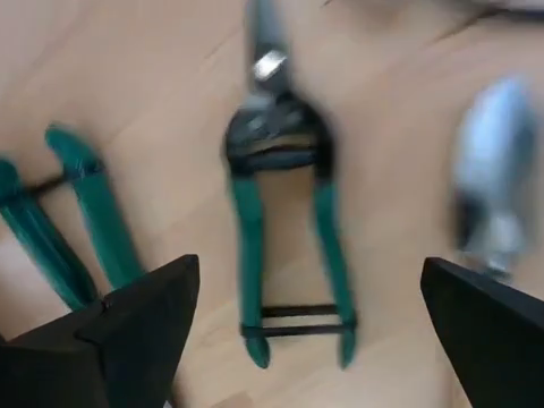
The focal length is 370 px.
Operator: Need depth of the metal trowel blade seen at (493,153) from the camera. [centimetres] A rough figure will do.
Robot: 14
Operator: Tell me whether point (251,232) is closer to the camera than point (498,302).
Robot: No.
Operator: Point (87,213) — depth, in centimetres? A rough figure will do.
Robot: 17
